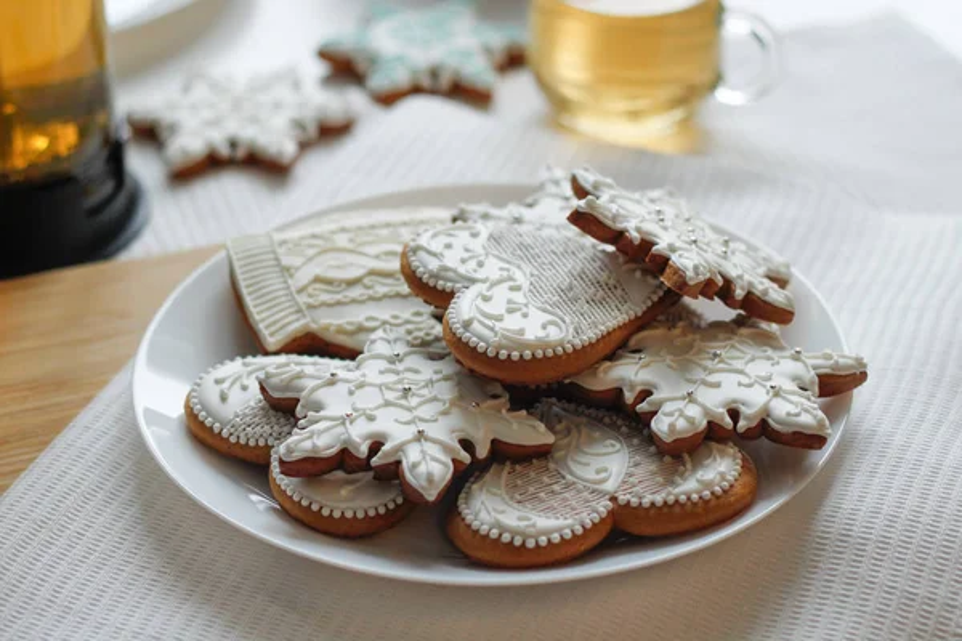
(1) Which is nearest the camera out of the mug handle and the white ceramic plate located at column 417, row 537?
Solution: The white ceramic plate is closer.
(2) What's the depth of the gingerbread cookie located at column 595, row 491 in this frame?
Solution: I'd estimate 53 centimetres.
(3) I need the actual distance from the gingerbread cookie located at column 595, row 491 to the mug handle located at column 765, row 48, not the on-screen one.
Solution: Best guess: 34 centimetres.
(4) Camera distance of the star-shaped cookie located at column 720, row 383?
Solution: Roughly 55 centimetres.
(5) Which is nearer in depth, the point at column 892, row 143 or the point at column 374, row 534?
Solution: Pretty sure it's the point at column 374, row 534.
